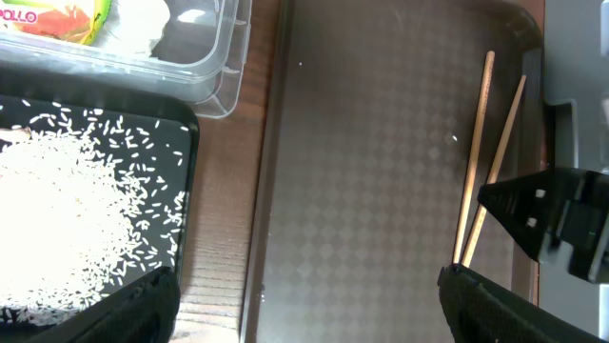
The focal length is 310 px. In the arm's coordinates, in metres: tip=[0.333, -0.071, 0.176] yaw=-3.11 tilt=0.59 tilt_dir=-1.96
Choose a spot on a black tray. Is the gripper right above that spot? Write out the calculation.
Black tray: at (39, 89)
Where the gripper would land: (249, 225)
Offset right in the image ≈ -0.158 m
Offset up in the image ≈ 0.103 m
Image right, in the arm's axes = (cos(yaw), sin(yaw)) = (cos(-3.11), sin(-3.11)) = (-1.000, -0.032)
Image up, in the arm's axes = (-sin(yaw), cos(yaw)) = (0.032, -1.000)
Move = offset right × image right + offset up × image up = -0.158 × (-1.000, -0.032) + 0.103 × (0.032, -1.000) = (0.161, -0.098) m
New position = tip + move = (0.333, -0.071) + (0.161, -0.098) = (0.494, -0.169) m
Distance to move = √(0.161² + (-0.098)²) = 0.188 m
Lined up (within 0.02 m)? 0.188 ≥ 0.02, so no
